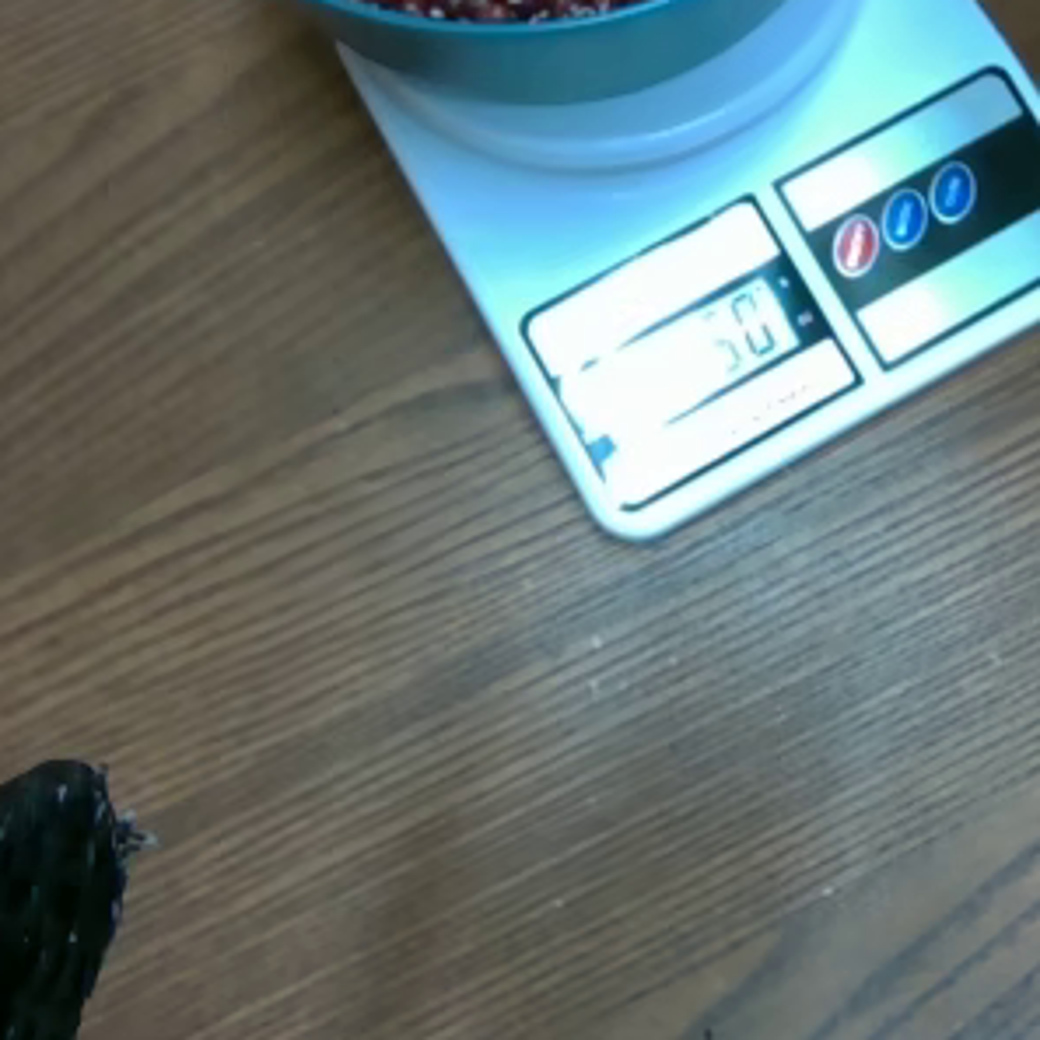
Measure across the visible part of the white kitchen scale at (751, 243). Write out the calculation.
True size: about 15.1 cm
Edges: (480, 305), (994, 25)
Size in the image = sqrt((994 - 480)^2 + (305 - 25)^2) = 585 px
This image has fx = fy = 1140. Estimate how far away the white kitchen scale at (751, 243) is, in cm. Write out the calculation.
Distance from the camera = focal length * true size / size in the image = 1140 * 15.1 / 585 = 29.4 cm
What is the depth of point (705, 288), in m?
0.28
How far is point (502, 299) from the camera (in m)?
0.28
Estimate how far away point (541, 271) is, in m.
0.28
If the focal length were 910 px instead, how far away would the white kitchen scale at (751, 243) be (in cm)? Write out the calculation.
Distance from the camera = focal length * true size / size in the image = 910 * 15.1 / 585 = 23.5 cm
